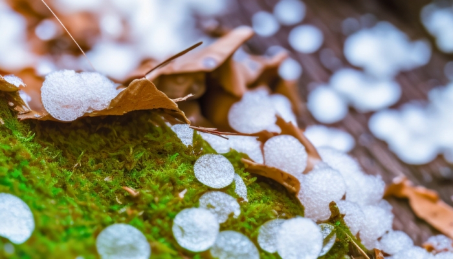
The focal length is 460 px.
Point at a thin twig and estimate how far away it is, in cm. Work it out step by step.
Location: (173, 57)
Opposite edges: (143, 76), (202, 41)
Size in the image = sqrt((202 - 143)^2 + (76 - 41)^2) = 69 px
True size ≈ 2.4 cm
Depth = focal length * true size / size in the image = 460 * 2.4 / 69 = 16.0 cm
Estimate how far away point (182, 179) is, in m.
0.144
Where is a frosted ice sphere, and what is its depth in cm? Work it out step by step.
Location: (76, 93)
Opposite edges: (41, 96), (116, 90)
Size in the image = sqrt((116 - 41)^2 + (96 - 90)^2) = 75 px
True size ≈ 2.5 cm
Depth = focal length * true size / size in the image = 460 * 2.5 / 75 = 15.3 cm
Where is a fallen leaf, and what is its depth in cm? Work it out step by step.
Location: (127, 103)
Opposite edges: (18, 116), (172, 100)
Size in the image = sqrt((172 - 18)^2 + (116 - 100)^2) = 155 px
True size ≈ 4.9 cm
Depth = focal length * true size / size in the image = 460 * 4.9 / 155 = 14.5 cm
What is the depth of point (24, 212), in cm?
12.1
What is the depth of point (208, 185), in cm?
14.4
